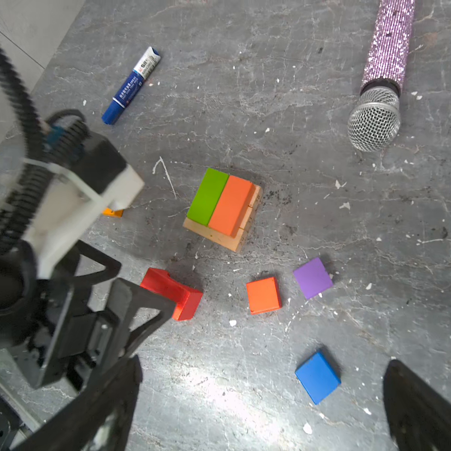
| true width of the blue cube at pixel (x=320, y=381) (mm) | 29 |
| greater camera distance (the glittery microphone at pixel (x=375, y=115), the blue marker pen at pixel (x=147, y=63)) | blue marker pen |
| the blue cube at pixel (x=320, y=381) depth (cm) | 22.3 |
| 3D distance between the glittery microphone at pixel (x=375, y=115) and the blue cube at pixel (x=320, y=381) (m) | 0.233 |
